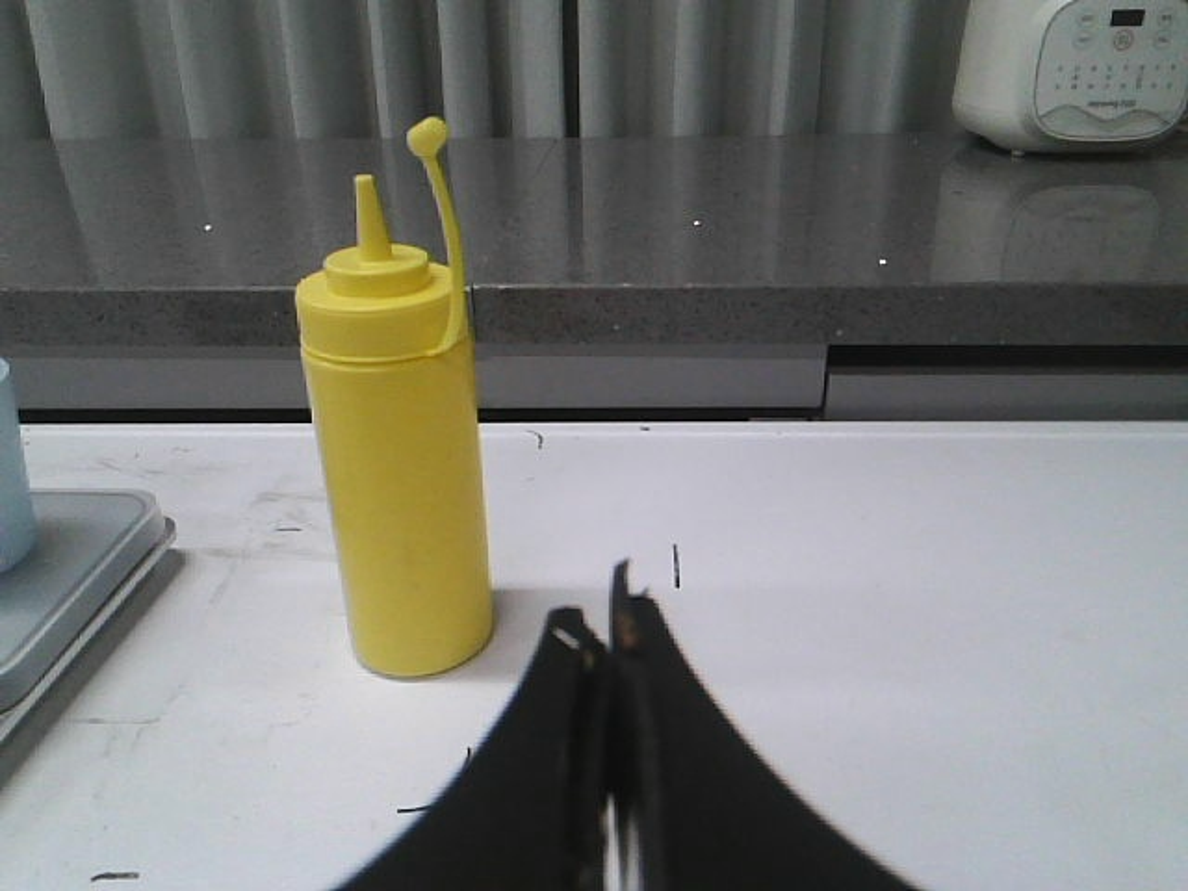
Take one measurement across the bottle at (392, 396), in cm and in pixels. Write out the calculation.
Real span ≈ 20.0 cm
Opposite edges: (367, 175), (424, 675)
Span in the image = sqrt((424 - 367)^2 + (675 - 175)^2) = 503 px
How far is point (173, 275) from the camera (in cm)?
59.4
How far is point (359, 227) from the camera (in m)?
0.331
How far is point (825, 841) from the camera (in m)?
0.065
